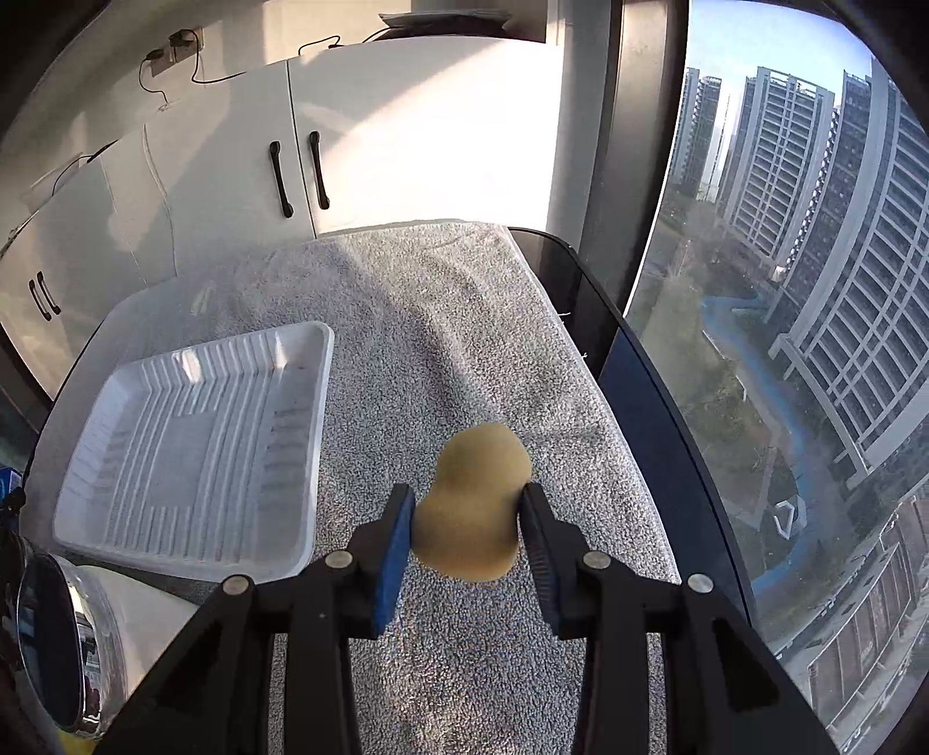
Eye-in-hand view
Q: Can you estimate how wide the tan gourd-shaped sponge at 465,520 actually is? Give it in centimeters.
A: That'd be about 2.8 cm.
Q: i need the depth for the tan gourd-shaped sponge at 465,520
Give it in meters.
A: The camera is 0.102 m from the tan gourd-shaped sponge at 465,520.
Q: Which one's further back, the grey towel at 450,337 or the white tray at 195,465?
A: Probably the grey towel.
